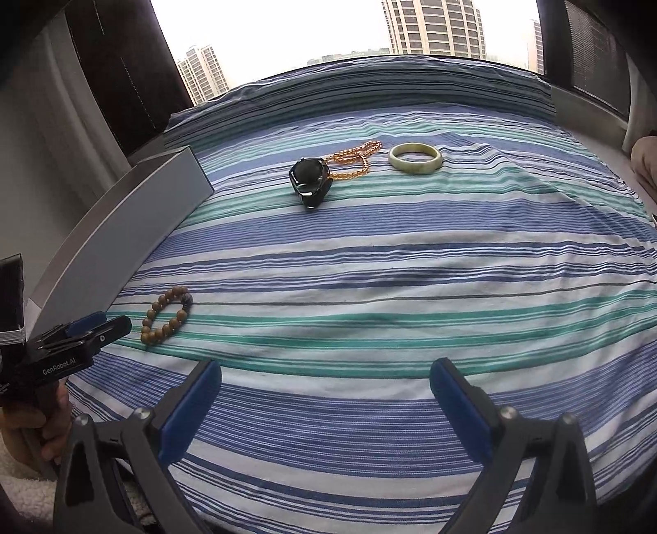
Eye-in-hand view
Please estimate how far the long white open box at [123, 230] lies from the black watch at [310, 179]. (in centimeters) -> Approximately 28.6 cm.
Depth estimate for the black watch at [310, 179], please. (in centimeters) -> Depth: 32.0 cm.
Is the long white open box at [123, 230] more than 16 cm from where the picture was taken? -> yep
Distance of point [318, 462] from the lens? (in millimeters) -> Close to 131 mm.
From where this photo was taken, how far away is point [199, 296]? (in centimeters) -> Roughly 24.6 cm.
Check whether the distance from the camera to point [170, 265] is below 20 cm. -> nope
